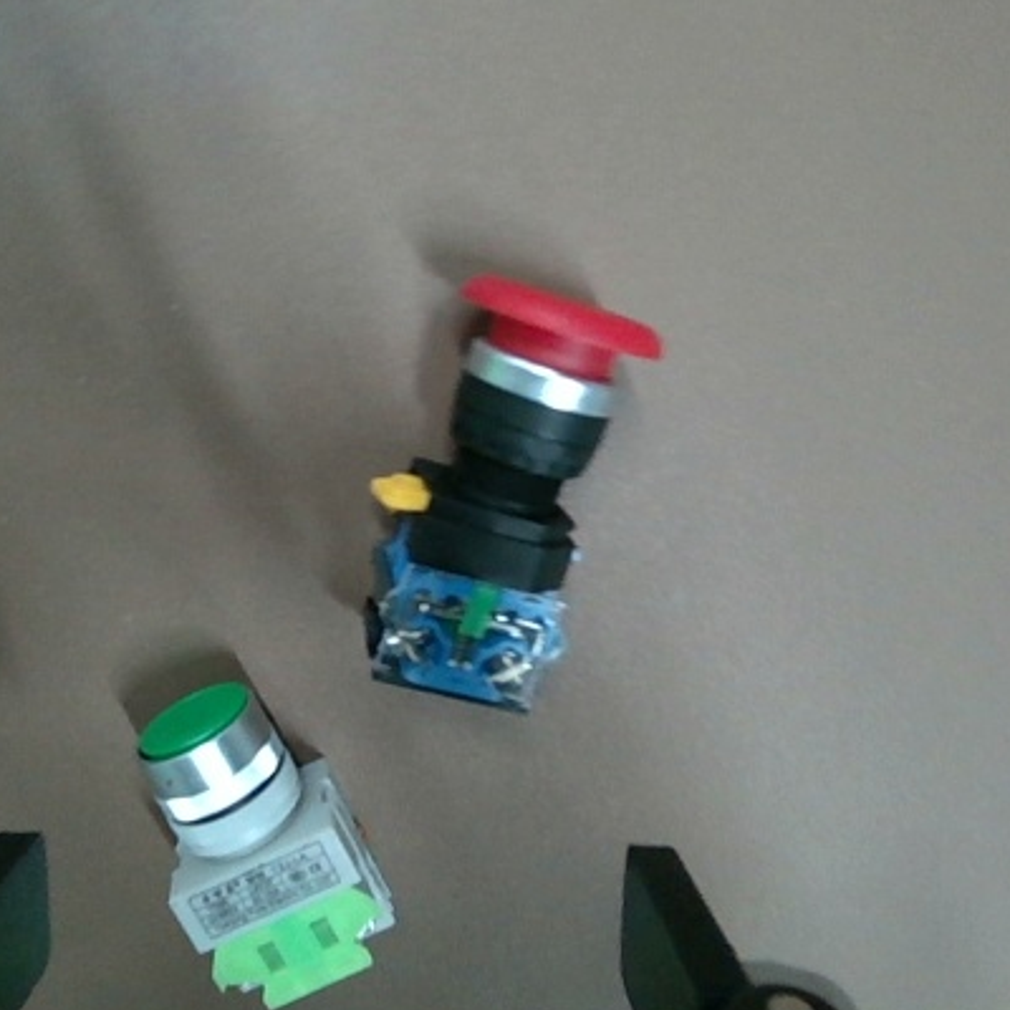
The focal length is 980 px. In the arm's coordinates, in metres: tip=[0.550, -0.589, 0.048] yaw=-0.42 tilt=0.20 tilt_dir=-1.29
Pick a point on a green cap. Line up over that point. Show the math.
Green cap: pixel (215, 708)
Going straight down, the gripper lands at: (326, 805)
Error right in the picture ≈ -0.021 m
Error up in the picture ≈ 0.019 m
Picture right, in the arm's axes = (cos(yaw), sin(yaw)) = (cos(-0.42), sin(-0.42)) = (0.913, -0.408)
Picture up, in the arm's axes = (-sin(yaw), cos(yaw)) = (0.408, 0.913)
Move = error right × picture right + error up × picture up = -0.021 × (0.913, -0.408) + 0.019 × (0.408, 0.913) = (-0.011, 0.026) m
New position = tip + move = (0.550, -0.589) + (-0.011, 0.026) = (0.539, -0.563) m
Distance to move = √((-0.011)² + 0.026²) = 0.028 m
Lined up to begin with (within 0.02 m)? 0.028 ≥ 0.02, so no
